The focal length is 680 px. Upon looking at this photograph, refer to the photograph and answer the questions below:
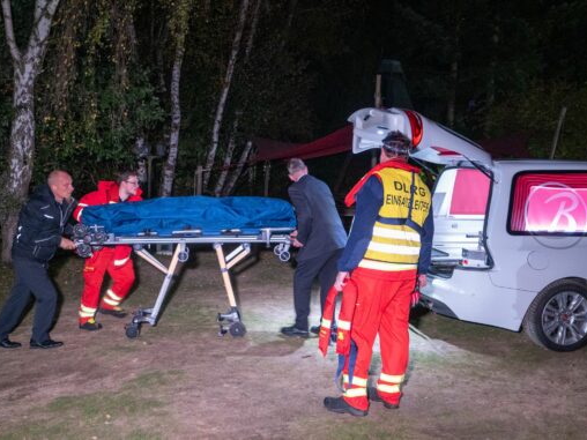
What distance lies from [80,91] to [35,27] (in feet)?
3.58

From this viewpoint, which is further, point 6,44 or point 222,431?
point 6,44

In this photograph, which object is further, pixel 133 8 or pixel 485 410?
pixel 133 8

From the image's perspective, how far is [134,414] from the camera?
4.94m

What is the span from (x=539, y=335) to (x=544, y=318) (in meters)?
0.18

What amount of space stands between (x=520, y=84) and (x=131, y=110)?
1833cm

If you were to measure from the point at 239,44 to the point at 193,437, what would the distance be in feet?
34.2

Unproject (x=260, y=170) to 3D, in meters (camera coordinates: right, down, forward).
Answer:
(-0.93, -1.41, 19.31)

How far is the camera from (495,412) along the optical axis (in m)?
5.17

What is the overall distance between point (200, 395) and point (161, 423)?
1.95 ft

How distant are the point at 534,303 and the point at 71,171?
29.7ft

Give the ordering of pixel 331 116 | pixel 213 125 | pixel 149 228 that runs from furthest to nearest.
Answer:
pixel 331 116, pixel 213 125, pixel 149 228

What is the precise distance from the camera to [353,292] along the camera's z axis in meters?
4.90

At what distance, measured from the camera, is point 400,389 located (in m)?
5.18

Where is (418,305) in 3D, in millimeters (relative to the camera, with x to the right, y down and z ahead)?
(1491, 1018, 8171)

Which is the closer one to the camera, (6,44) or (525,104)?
(6,44)

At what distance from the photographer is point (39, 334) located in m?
6.53

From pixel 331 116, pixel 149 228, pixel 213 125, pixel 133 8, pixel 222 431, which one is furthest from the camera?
pixel 331 116

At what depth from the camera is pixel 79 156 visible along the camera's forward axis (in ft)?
42.3

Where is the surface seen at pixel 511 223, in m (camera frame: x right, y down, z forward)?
(2.04, 0.03, 6.46)

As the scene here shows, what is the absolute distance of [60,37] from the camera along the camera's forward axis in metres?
9.36

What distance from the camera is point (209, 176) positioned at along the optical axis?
1623 cm

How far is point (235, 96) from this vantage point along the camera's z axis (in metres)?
15.6
